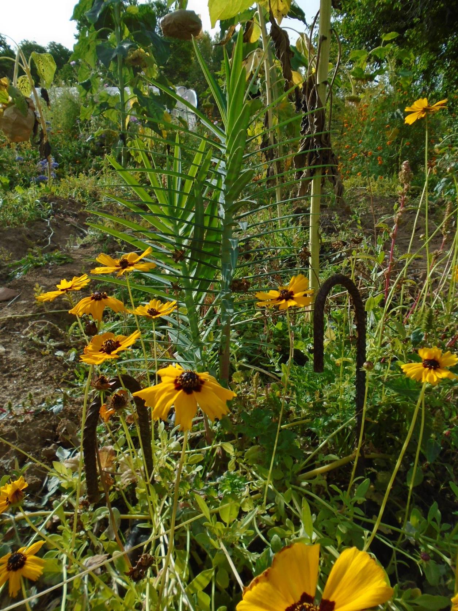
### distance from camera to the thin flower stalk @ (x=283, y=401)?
Roughly 54.6 cm

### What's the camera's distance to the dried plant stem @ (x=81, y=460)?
Roughly 50.2 cm

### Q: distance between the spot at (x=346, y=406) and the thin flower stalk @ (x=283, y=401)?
Roughly 12.6 cm

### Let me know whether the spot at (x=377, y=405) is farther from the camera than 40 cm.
Yep

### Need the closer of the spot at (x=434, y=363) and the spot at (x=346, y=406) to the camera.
The spot at (x=434, y=363)

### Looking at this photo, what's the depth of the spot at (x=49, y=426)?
Roughly 76.8 cm

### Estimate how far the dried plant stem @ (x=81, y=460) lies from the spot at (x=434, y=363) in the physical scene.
Roughly 32.1 cm

